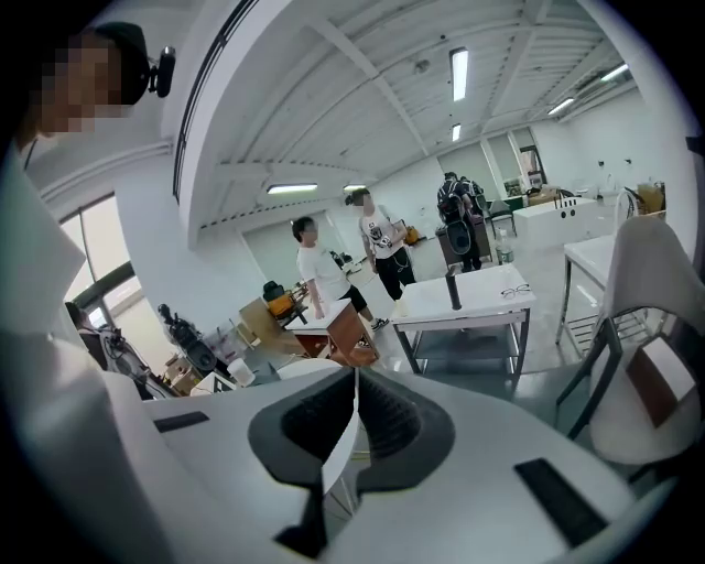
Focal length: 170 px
The spot at pixel (253, 261) vs the spot at pixel (225, 353), which is nearer the lens?

Out of the spot at pixel (253, 261) and the spot at pixel (225, 353), closest to the camera is the spot at pixel (225, 353).

From the camera, how far is the spot at pixel (397, 130)?

The z-distance from the camera to the spot at pixel (397, 130) is 279 centimetres.

Range to the spot at pixel (251, 174)?

The range from the camera to the spot at pixel (251, 174) is 203 centimetres.

Where along the depth axis is the spot at pixel (502, 355), counting from the camera?

Seen from the camera, the spot at pixel (502, 355) lies at a depth of 71 centimetres.

Which would the camera see as farther away: the spot at pixel (221, 327) or the spot at pixel (489, 371)?

Seen from the camera, of the spot at pixel (221, 327) and the spot at pixel (489, 371) the further one is the spot at pixel (221, 327).

